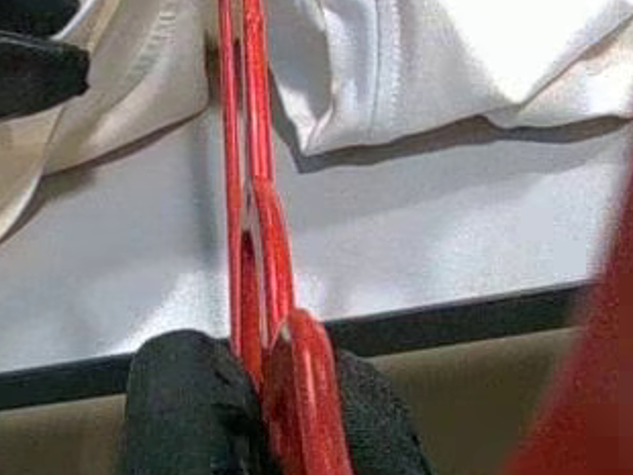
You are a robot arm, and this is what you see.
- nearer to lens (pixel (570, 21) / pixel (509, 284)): pixel (509, 284)
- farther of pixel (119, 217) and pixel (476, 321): pixel (119, 217)
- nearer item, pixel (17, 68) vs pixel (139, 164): pixel (17, 68)
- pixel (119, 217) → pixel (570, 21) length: 141mm
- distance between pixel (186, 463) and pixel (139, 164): 218mm
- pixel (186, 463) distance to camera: 64mm
